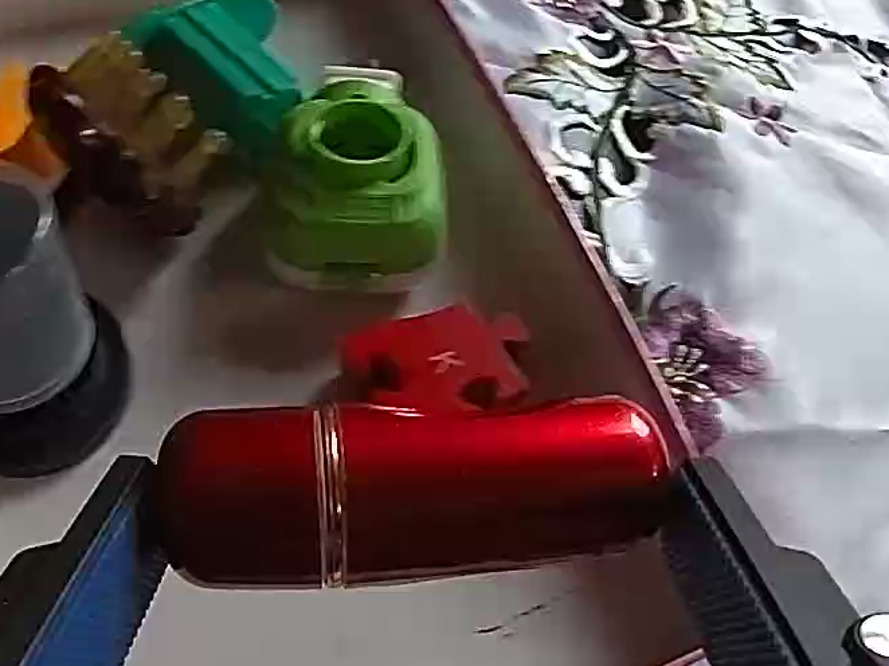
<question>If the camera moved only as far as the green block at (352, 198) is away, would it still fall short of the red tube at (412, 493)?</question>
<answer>no</answer>
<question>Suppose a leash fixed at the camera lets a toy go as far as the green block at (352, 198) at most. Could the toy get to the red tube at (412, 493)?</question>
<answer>yes</answer>
